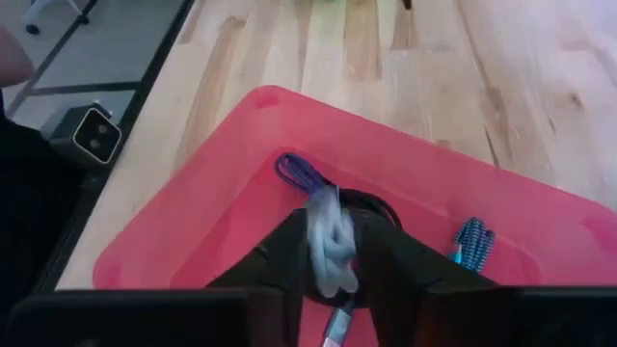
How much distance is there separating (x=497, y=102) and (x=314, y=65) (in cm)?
19.3

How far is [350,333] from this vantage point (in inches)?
8.27

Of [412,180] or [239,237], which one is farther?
[239,237]

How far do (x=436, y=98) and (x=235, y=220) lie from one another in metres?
0.224

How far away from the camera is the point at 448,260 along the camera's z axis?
6.8 centimetres

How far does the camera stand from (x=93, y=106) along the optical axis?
0.987ft

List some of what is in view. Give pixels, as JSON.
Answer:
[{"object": "dangling cable", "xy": [328, 240]}]

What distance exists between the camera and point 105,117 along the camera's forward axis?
31.1cm

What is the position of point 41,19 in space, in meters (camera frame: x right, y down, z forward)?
(-2.009, -1.148, 2.361)

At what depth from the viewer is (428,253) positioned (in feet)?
0.231

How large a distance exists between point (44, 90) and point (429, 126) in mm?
2362

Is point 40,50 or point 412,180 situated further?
point 40,50

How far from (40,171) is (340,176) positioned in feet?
0.986

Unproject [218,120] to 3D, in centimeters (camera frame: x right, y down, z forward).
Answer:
(-9.4, -5.5, 33.7)

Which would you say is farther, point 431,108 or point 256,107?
point 431,108

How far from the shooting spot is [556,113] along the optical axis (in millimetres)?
280

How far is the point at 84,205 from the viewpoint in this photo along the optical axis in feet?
0.984

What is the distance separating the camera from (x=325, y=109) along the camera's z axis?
0.777 ft
